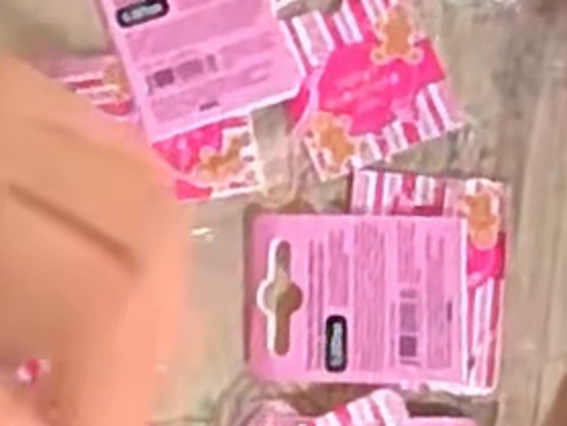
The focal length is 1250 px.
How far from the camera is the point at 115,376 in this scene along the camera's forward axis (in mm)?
193

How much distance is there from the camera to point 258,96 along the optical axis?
35.0 centimetres

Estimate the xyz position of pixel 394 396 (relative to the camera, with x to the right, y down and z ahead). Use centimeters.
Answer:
(3.0, 4.8, 33.8)

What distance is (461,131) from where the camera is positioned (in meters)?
0.353

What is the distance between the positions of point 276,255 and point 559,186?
0.278 ft

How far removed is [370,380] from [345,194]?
5.2cm

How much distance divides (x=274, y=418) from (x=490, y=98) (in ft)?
0.362

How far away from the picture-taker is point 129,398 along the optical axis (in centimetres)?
19.6

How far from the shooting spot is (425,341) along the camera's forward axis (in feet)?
1.114

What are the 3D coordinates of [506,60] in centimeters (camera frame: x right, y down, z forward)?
(6.5, -4.4, 36.2)

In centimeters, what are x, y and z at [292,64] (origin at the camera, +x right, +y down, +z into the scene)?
(0.3, -4.2, 35.2)

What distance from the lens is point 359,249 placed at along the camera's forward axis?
339mm

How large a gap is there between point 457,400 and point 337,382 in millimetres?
34

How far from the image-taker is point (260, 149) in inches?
13.87

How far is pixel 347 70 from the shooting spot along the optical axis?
0.354m

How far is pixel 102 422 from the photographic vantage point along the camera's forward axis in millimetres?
199

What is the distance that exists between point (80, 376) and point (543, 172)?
0.657 ft
